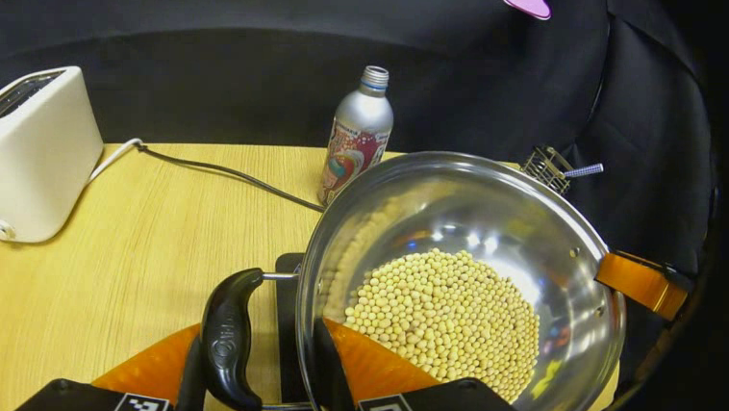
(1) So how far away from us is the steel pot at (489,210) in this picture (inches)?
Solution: approx. 9.7 in
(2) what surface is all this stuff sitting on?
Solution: a light wood-grain tabletop
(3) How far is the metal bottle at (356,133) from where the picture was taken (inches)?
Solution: approx. 11.6 in
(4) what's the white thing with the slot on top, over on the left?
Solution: It looks like a toaster.
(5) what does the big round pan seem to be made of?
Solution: It seems to be made of shiny stainless steel.
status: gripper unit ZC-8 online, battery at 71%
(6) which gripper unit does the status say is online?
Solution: The status says gripper unit ZC-8 is online.
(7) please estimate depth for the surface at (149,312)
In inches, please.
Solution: approx. 8.1 in
